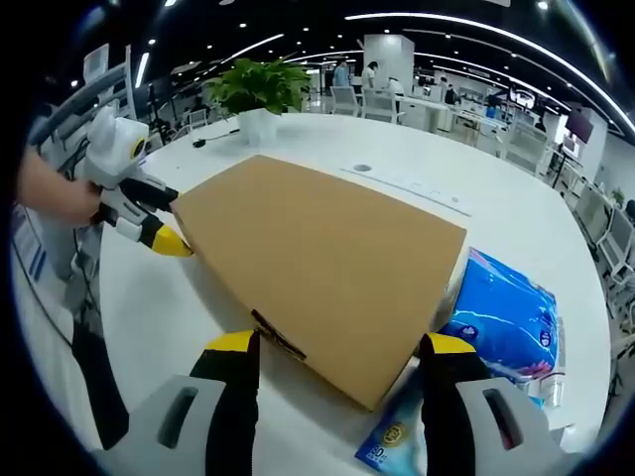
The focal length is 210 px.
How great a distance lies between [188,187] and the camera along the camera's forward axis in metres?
0.44

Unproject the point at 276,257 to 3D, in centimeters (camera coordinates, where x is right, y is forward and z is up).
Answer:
(-3.9, 14.1, -1.1)

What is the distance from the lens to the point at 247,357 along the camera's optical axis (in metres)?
0.08

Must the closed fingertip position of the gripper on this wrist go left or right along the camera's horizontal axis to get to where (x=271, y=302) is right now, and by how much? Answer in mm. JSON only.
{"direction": "left", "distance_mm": 47}

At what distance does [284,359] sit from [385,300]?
0.12m

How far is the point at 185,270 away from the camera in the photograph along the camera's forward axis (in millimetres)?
245

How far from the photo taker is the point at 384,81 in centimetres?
399.3

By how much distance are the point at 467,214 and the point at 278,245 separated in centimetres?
34.1

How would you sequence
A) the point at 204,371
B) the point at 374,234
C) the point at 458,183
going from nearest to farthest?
the point at 204,371 < the point at 374,234 < the point at 458,183

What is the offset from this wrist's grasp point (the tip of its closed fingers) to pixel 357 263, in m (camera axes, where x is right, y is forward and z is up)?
(0.005, 0.004, 0.042)

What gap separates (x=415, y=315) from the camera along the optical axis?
0.10 m

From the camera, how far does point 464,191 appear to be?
387 mm

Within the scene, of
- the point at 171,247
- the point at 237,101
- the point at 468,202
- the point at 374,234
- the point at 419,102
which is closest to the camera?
the point at 374,234

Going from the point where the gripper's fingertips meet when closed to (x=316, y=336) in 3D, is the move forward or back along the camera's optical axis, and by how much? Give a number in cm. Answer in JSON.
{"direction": "back", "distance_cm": 2.8}

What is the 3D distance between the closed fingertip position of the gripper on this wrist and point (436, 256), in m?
0.07

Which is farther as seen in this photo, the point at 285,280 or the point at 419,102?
the point at 419,102

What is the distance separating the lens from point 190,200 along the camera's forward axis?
203mm

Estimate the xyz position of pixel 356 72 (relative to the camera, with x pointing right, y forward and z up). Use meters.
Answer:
(0.658, 4.312, 4.615)

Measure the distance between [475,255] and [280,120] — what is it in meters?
1.13

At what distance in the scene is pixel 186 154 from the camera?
2.345 ft

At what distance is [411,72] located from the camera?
3.75m

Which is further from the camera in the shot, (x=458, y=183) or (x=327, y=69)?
(x=327, y=69)

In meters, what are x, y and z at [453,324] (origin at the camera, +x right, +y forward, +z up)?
(0.091, 0.129, -0.062)

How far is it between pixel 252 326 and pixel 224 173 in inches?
7.68

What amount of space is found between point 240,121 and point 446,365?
0.82 metres

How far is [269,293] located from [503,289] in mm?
191
